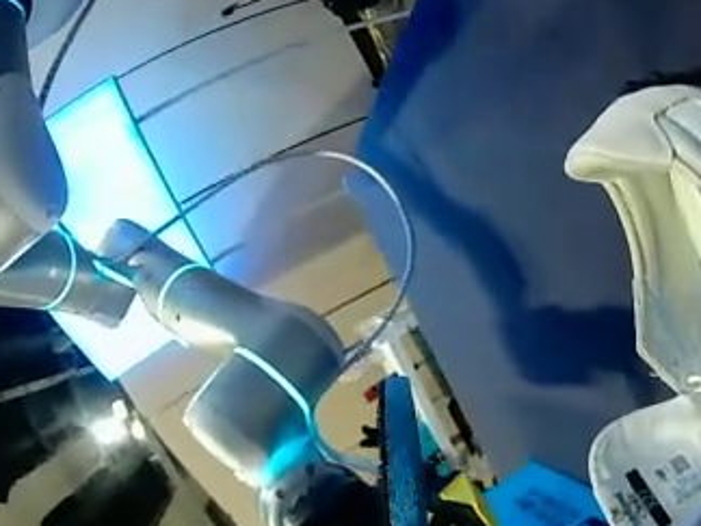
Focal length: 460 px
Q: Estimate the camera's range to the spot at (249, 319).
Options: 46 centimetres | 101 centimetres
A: 46 centimetres
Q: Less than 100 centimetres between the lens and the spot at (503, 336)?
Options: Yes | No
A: Yes
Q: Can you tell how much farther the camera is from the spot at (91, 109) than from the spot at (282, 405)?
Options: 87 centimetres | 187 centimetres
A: 87 centimetres
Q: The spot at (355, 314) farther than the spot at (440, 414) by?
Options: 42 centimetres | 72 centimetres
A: 42 centimetres
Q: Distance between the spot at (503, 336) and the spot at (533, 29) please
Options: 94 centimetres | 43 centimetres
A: 43 centimetres
